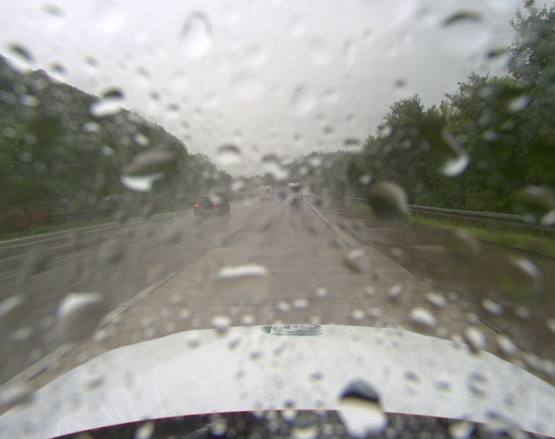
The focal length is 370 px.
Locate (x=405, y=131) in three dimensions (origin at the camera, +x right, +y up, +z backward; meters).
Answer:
(10.71, 7.19, -29.89)

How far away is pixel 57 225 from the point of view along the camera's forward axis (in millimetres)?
18414

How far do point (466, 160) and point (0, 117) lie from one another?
72.8 meters

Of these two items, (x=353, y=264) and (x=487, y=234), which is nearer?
(x=353, y=264)

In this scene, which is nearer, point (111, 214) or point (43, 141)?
point (111, 214)

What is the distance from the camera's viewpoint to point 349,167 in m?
63.0

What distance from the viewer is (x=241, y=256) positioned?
8707 mm

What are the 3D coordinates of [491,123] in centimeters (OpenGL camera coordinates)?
(923, 406, -1537)

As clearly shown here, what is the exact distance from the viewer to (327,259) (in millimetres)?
7985

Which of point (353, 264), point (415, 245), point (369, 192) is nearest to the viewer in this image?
point (353, 264)

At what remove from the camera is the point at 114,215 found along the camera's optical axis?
23812 mm

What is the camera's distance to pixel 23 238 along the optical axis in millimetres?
13814

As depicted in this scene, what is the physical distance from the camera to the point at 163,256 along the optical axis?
919 cm

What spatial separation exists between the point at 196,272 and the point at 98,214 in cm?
1647

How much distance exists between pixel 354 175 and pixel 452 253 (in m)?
52.2

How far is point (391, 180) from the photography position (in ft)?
133

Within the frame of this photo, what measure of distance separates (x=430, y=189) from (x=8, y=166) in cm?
4975

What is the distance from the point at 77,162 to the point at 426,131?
61.0 m

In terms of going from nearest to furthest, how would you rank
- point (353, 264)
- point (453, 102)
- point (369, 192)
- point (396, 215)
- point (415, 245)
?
point (353, 264)
point (415, 245)
point (453, 102)
point (396, 215)
point (369, 192)

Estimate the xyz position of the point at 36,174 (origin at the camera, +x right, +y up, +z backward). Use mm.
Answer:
(-34313, 6538, -53782)

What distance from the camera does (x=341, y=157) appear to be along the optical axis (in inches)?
2931

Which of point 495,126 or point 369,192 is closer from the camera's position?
point 495,126

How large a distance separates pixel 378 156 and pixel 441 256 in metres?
36.2
